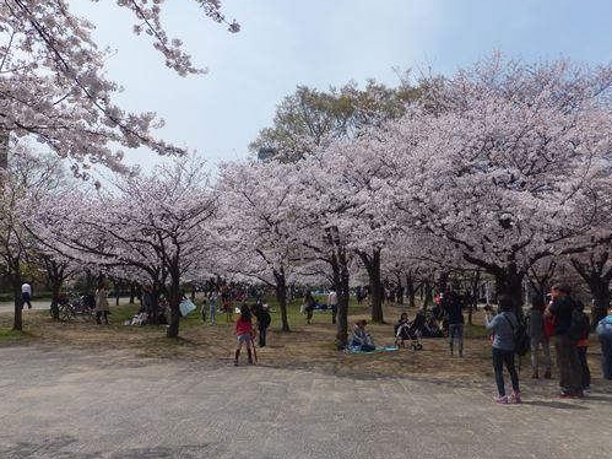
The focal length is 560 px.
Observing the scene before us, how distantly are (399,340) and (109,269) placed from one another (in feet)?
51.1

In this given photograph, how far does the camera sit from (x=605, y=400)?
9.13 m

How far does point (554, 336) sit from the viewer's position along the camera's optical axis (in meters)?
9.42

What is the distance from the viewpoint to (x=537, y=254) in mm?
13232

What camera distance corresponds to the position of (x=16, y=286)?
18895mm

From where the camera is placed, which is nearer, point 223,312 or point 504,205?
point 504,205

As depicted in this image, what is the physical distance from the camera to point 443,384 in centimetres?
1048

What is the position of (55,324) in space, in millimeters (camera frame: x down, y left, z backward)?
(3940, 10398, -23172)

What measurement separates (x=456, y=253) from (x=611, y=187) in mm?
3833

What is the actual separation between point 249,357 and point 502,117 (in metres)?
8.60

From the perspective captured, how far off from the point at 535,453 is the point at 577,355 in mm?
3853

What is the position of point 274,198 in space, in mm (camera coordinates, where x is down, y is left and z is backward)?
(-982, 998, -17381)

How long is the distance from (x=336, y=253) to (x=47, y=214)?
14304 mm

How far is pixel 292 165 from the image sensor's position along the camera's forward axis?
64.4 ft

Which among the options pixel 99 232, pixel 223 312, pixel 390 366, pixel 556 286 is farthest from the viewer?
pixel 223 312

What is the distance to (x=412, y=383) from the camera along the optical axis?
34.6 ft

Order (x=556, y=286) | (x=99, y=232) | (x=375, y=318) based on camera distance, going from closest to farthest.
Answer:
(x=556, y=286) < (x=99, y=232) < (x=375, y=318)

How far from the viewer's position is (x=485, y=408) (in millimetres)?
8365

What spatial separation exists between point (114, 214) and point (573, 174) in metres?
14.2

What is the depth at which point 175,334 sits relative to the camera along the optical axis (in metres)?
17.8

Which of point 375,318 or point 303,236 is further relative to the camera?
point 375,318

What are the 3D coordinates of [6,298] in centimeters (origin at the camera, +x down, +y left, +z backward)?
(539, 2335, -4335)

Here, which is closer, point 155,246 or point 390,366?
point 390,366
